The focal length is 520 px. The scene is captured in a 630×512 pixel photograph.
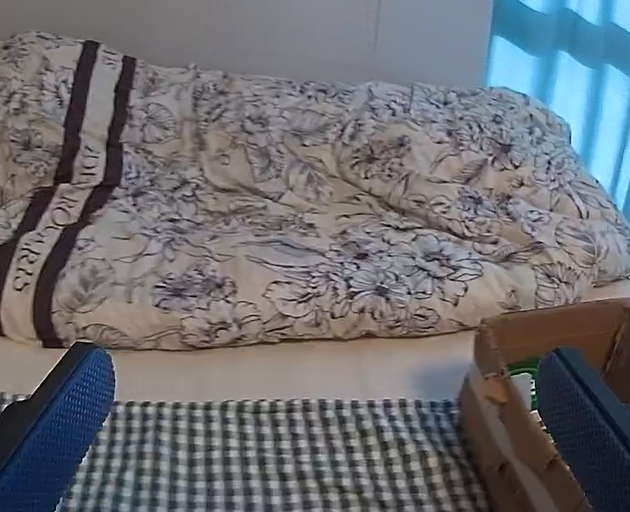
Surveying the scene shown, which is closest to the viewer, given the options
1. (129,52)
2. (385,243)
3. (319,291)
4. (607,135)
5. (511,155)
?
(319,291)

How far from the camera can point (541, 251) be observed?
2.378ft

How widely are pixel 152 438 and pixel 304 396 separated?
190 mm

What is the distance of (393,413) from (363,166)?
0.482m

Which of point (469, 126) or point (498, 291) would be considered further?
point (469, 126)

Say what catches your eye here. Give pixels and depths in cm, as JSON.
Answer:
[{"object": "rumpled quilt", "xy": [194, 198], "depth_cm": 89.2}, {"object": "bed", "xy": [311, 365], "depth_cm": 66.5}, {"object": "checked cloth", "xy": [261, 507], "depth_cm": 46.4}]

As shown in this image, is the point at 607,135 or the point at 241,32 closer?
the point at 241,32

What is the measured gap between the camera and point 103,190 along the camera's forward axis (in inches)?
33.43

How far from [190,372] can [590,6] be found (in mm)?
1567

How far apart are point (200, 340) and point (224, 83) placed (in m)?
0.628

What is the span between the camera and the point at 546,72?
1445mm

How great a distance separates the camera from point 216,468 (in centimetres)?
50.3

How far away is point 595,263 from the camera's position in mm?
705

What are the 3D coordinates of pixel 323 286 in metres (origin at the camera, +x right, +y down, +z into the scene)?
(0.012, 0.041, 0.689)

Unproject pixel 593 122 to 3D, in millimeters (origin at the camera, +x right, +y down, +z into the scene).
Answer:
(945, -433, 1518)

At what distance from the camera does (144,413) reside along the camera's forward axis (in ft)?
1.832

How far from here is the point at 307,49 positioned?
50.35 inches

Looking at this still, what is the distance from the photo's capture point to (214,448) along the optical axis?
20.76 inches
